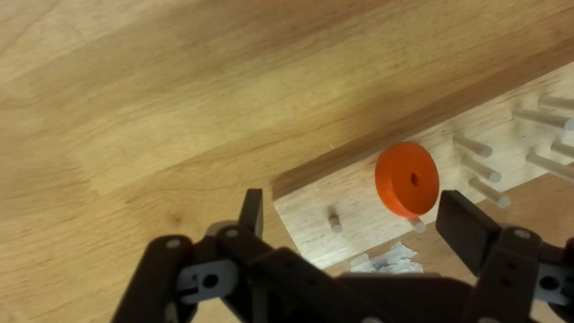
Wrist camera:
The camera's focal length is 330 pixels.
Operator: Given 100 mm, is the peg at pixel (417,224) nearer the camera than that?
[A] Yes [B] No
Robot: B
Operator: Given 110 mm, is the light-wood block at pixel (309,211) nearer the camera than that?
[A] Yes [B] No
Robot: B
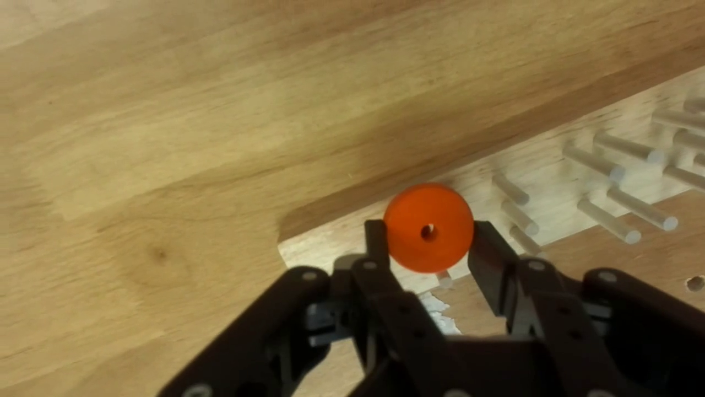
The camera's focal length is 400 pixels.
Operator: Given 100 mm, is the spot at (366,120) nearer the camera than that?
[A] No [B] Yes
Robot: A
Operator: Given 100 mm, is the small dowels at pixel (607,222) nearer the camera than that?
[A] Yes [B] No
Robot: B
